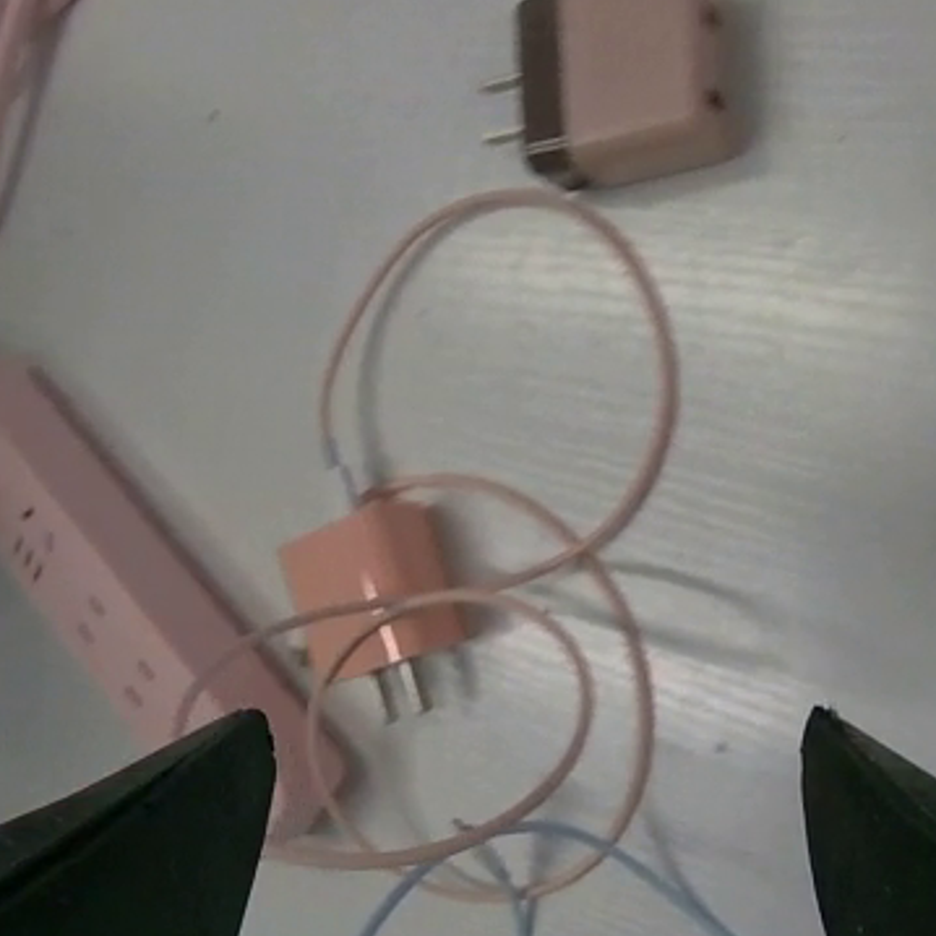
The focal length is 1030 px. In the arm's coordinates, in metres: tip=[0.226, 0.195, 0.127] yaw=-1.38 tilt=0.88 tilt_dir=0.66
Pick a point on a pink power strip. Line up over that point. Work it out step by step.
Pink power strip: at (126, 600)
Spot straight below the gripper: (782, 635)
Offset right in the picture ~ -0.196 m
Offset up in the picture ~ 0.001 m
Picture right, in the arm's axes = (cos(yaw), sin(yaw)) = (cos(-1.38), sin(-1.38)) = (0.190, -0.982)
Picture up, in the arm's axes = (-sin(yaw), cos(yaw)) = (0.982, 0.190)
Move = offset right * picture right + offset up * picture up = -0.196 * (0.190, -0.982) + 0.001 * (0.982, 0.190) = (-0.036, 0.193) m
New position = tip + move = (0.226, 0.195) + (-0.036, 0.193) = (0.190, 0.388) m
Distance to move = sqrt((-0.036)**2 + 0.193**2) = 0.196 m
Lined up already (within 0.02 m)? 0.196 >= 0.02, so no
